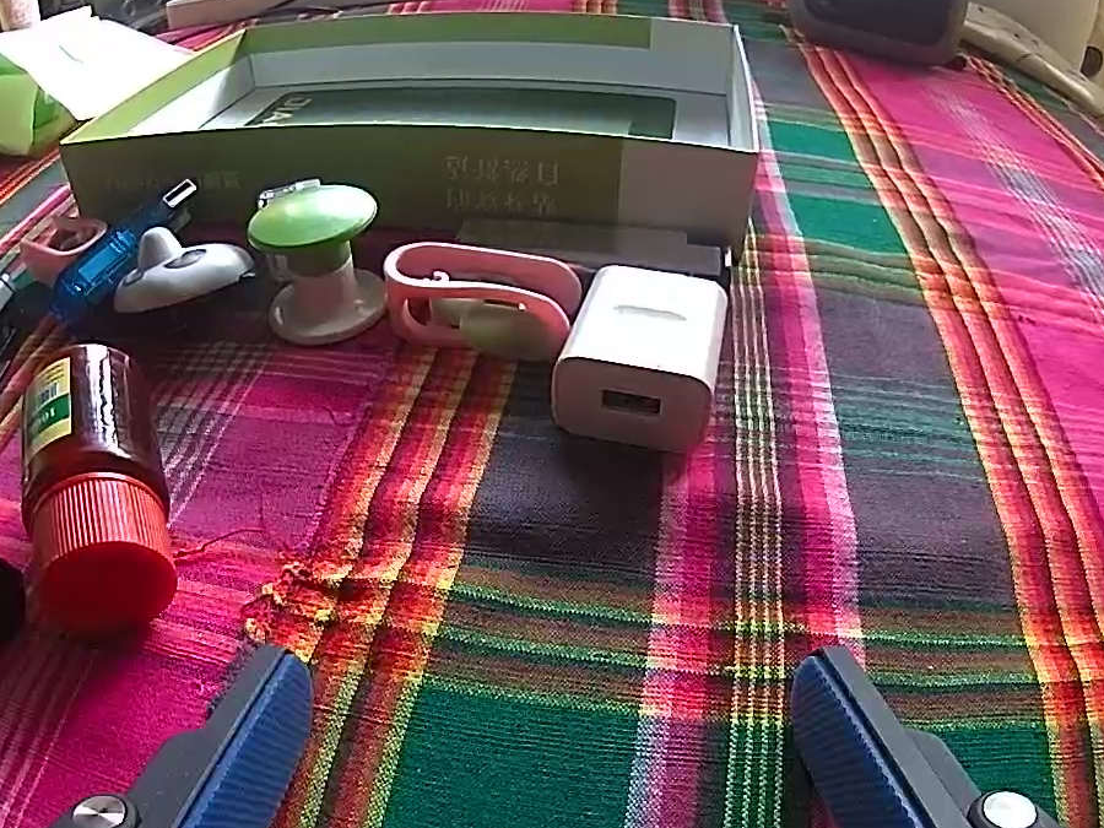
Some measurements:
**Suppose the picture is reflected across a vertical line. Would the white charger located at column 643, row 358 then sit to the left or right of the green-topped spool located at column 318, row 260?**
Left

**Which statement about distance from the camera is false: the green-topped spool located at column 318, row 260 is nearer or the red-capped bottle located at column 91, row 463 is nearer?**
The green-topped spool is nearer

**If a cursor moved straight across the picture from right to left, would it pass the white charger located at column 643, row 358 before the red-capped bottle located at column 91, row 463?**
Yes

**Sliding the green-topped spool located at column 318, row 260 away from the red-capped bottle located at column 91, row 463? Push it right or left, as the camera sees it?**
Right

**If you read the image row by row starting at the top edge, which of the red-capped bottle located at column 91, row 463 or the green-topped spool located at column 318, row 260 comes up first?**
The green-topped spool

